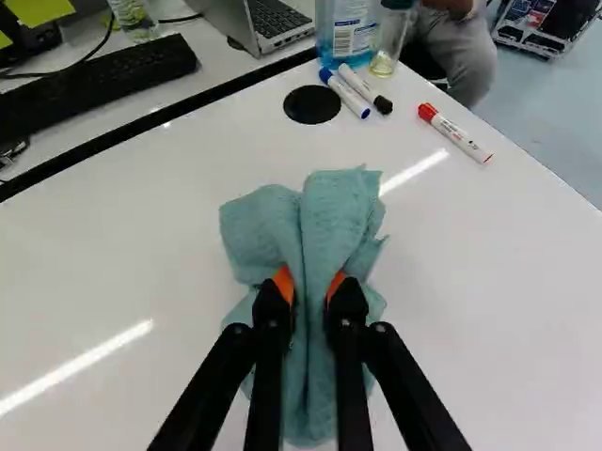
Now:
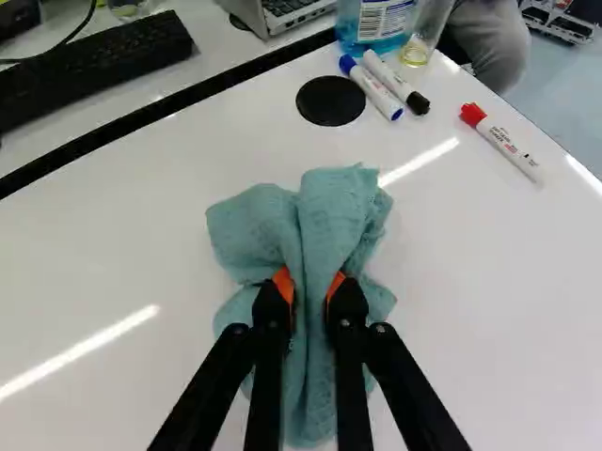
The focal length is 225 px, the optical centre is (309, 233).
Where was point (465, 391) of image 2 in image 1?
[420, 321]
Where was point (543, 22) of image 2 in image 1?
[517, 39]
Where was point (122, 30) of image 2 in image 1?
[136, 49]
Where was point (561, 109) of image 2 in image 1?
[536, 117]
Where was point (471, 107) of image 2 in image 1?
[426, 106]
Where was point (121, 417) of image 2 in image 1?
[137, 351]
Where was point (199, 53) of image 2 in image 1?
[202, 67]
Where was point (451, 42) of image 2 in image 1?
[427, 60]
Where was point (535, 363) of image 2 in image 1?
[479, 300]
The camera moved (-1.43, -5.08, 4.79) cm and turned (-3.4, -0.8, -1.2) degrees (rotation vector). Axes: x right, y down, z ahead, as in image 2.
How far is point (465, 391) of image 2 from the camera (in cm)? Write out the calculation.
Match in image 1: (420, 321)
Lens distortion: small
Corrected for the turn = (420, 321) rotated by (3.4, 0.8, 1.2) degrees = (420, 309)
Parallax in y = 309 - 391 = -82 px
Pixels from centre = 309 - 233 = 76 px
Depth = (focal length * move down - pixels from centre * move ahead) / parallax = (225 * (-5.08) - 76 * 4.79) / (-82) = (-1143 - 364.04) / (-82) = -1507.04 / (-82) = 18.4 cm
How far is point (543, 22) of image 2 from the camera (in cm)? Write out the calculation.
Match in image 1: (517, 39)
Lens distortion: too large to triangulate
Estimated depth ≈ 147.6 cm
